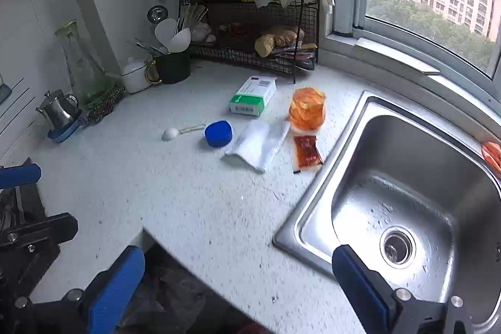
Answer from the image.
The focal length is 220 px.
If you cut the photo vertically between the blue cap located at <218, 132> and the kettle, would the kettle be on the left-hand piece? yes
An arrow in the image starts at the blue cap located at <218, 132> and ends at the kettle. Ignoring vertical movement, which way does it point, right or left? left
